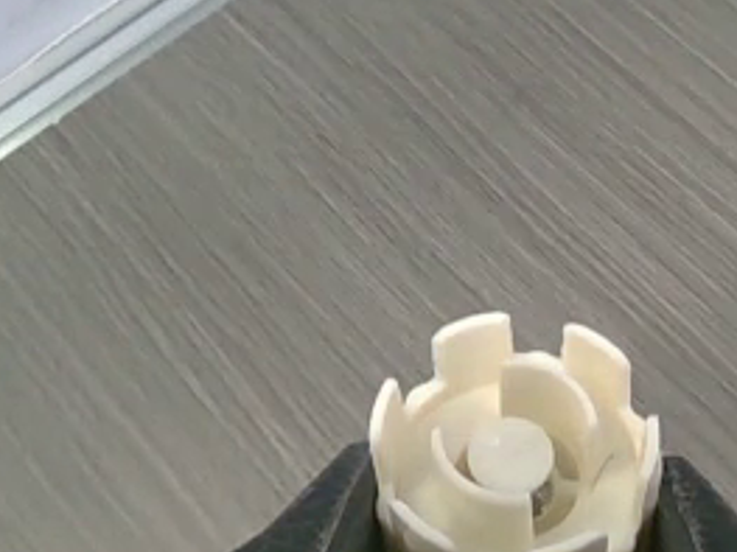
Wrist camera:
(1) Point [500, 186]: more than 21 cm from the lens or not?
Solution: yep
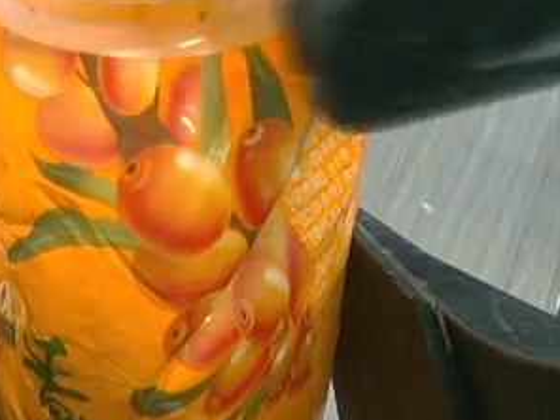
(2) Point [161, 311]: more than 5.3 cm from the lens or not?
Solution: yep
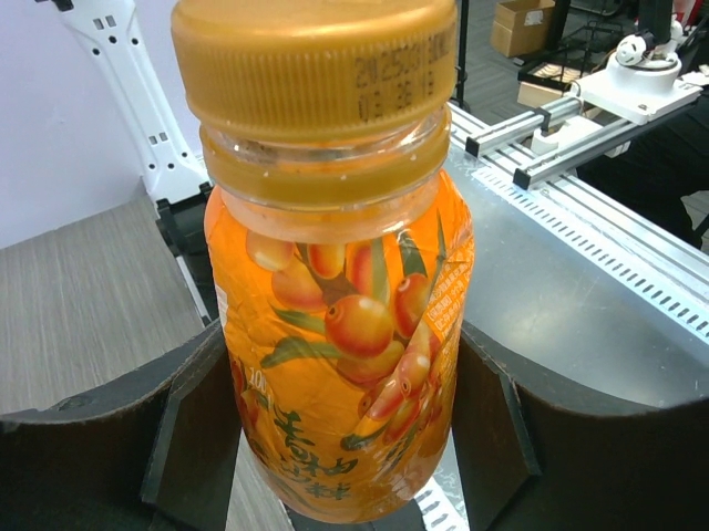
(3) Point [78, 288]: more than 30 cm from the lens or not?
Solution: yep
